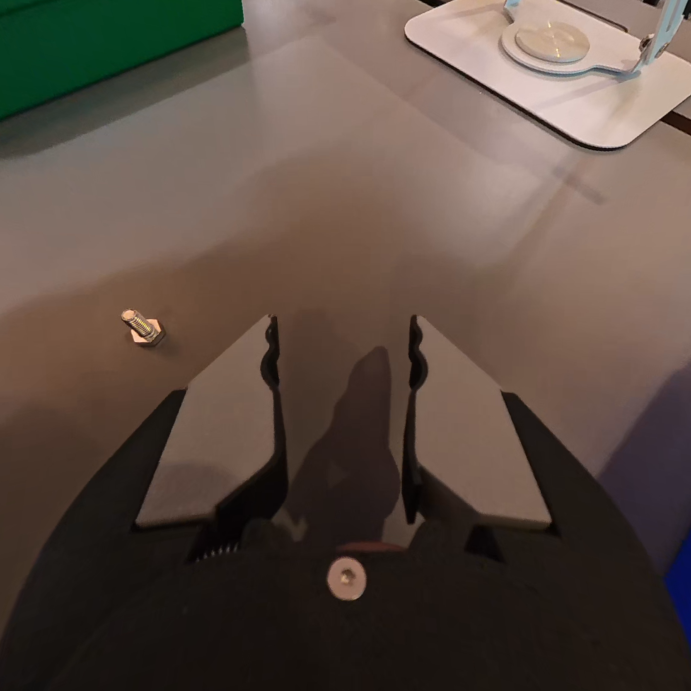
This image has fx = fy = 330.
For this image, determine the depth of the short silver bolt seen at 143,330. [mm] 166 mm
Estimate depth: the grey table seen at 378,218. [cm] 21.7 cm
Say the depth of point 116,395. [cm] 16.4 cm
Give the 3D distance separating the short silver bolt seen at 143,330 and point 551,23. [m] 0.429 m
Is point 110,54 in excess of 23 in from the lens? no
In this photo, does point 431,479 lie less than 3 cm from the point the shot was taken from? no
